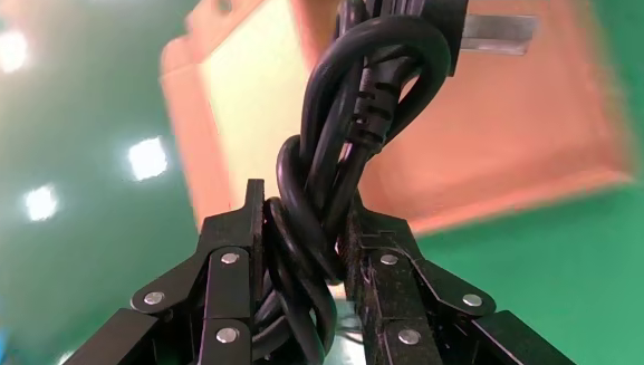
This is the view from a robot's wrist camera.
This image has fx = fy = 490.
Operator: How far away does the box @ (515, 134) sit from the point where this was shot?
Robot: 0.391 metres.
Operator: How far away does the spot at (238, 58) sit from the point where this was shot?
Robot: 0.516 metres.
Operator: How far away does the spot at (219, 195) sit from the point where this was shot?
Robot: 0.536 metres.
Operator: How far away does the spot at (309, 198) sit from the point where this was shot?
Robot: 0.142 metres.
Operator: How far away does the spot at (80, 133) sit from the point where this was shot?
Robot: 0.662 metres.
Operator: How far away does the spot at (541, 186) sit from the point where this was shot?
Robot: 0.382 metres.
